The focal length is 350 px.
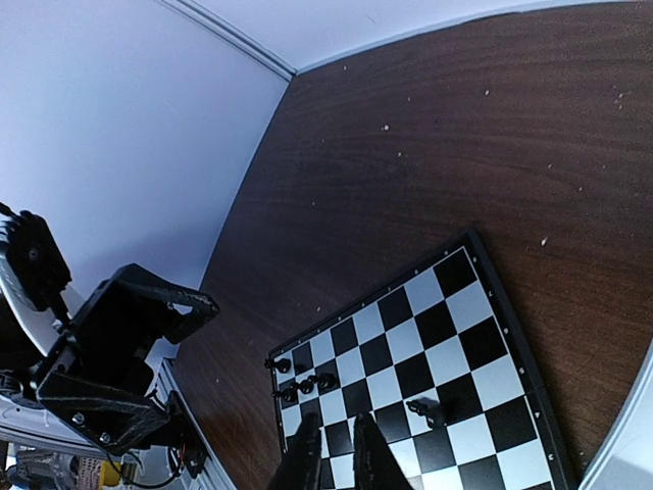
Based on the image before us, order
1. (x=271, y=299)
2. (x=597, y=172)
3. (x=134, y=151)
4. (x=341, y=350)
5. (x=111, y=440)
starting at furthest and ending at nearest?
1. (x=134, y=151)
2. (x=271, y=299)
3. (x=341, y=350)
4. (x=597, y=172)
5. (x=111, y=440)

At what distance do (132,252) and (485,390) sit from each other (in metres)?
0.657

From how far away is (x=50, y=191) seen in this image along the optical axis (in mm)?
499

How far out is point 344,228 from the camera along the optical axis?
411 millimetres

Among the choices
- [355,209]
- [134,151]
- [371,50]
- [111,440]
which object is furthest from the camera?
[134,151]

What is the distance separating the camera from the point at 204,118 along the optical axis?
667mm

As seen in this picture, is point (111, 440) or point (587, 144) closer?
point (111, 440)

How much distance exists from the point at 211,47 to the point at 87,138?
32.7cm

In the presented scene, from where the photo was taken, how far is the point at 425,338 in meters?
0.266

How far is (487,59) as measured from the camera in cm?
33.2

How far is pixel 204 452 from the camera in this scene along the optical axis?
1.495 feet

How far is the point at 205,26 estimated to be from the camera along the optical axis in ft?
2.028

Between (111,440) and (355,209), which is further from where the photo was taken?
(355,209)

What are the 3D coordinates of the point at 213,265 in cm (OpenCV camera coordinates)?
(-23.1, 4.6, 65.2)

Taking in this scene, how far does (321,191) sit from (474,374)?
319 mm

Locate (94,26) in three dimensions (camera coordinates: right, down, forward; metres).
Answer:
(-0.470, -0.428, 0.479)

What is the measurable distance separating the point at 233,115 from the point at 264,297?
43.6cm

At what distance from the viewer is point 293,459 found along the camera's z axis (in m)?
0.066

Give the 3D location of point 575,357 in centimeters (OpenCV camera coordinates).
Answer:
(16.8, 8.0, 18.8)

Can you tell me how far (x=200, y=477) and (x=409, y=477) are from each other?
409 millimetres

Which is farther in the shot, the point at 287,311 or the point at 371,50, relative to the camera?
the point at 371,50

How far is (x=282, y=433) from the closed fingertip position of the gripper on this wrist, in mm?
299

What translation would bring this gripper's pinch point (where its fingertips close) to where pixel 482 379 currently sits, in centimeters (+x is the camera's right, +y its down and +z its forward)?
(10.6, 4.4, 12.7)

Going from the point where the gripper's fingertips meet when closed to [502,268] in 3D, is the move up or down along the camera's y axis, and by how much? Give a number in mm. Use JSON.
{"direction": "up", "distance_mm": 33}

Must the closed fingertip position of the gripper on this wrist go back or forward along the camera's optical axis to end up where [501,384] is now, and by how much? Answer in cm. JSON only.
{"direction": "forward", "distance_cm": 11.5}

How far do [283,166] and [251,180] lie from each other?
10.7 centimetres

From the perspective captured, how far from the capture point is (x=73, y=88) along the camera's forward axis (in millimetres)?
488
